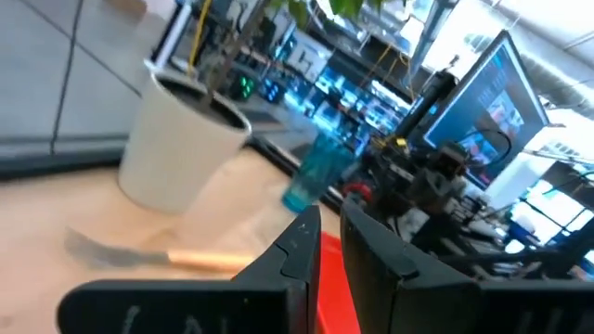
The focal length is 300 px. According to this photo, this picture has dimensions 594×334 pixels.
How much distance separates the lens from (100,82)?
261.4cm

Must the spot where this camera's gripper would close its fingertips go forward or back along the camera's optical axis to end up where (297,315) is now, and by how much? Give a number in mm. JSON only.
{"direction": "back", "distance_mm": 52}

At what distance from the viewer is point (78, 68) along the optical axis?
257.3 cm

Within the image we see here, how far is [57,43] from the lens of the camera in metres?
2.740

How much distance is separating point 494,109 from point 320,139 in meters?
0.849

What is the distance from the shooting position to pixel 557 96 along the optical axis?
4638 mm

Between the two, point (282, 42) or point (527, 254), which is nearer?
point (527, 254)

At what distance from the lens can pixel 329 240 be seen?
0.569 m

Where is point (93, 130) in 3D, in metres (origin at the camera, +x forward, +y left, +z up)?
(1.959, 1.357, 0.262)

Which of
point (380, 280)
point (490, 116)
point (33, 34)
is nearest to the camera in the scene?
point (380, 280)

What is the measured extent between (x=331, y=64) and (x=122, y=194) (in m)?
5.777

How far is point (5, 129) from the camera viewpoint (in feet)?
4.946

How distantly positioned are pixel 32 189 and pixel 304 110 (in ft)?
18.883

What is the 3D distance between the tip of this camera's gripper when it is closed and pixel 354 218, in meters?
0.019

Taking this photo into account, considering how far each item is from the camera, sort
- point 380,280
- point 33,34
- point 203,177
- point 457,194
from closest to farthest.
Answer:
1. point 380,280
2. point 203,177
3. point 457,194
4. point 33,34

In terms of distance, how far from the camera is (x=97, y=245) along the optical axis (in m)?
0.276

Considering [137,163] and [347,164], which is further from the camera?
[347,164]

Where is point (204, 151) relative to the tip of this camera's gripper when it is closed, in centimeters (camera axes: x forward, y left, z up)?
(22.5, 11.6, 4.0)

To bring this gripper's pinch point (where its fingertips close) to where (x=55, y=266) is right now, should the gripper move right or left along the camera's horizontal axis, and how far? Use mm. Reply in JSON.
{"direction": "left", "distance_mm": 204}

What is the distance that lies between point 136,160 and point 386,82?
5.835 metres

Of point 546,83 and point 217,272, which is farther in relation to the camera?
point 546,83

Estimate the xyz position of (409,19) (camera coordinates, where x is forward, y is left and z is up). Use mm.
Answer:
(5450, -2015, 2745)

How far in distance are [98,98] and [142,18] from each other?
3.379 meters

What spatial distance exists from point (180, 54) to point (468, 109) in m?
3.899

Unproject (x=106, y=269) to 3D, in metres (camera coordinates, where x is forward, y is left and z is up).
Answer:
(0.260, 0.169, -0.087)

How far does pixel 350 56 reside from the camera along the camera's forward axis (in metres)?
5.669

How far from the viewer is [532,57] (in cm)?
461.8
